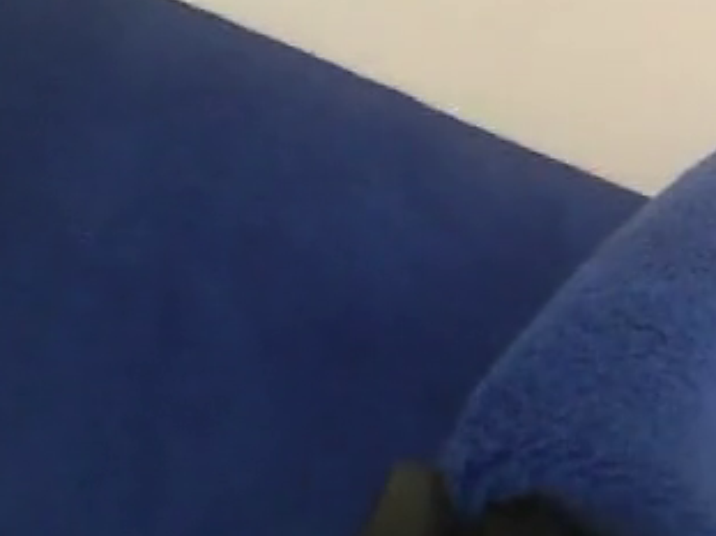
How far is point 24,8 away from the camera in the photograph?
0.360m

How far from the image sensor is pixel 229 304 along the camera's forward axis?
329 mm

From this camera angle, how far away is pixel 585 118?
0.331 m

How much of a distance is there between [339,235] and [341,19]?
0.070 metres

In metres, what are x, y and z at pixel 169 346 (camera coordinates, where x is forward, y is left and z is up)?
(0.328, 0.053, -0.022)

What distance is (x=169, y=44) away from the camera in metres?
0.351

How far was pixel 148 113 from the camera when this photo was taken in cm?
34.6

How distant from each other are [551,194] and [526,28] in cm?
5.5

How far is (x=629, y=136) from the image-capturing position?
328 mm

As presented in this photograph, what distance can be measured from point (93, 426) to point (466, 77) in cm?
14.8

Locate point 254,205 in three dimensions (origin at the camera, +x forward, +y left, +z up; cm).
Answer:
(33.4, 3.0, 1.8)

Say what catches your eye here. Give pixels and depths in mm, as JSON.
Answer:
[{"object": "blue towel", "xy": [70, 396], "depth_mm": 329}]

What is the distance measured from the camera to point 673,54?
0.332 metres

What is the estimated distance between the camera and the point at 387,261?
12.74 inches

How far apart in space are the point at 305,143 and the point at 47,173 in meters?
0.077
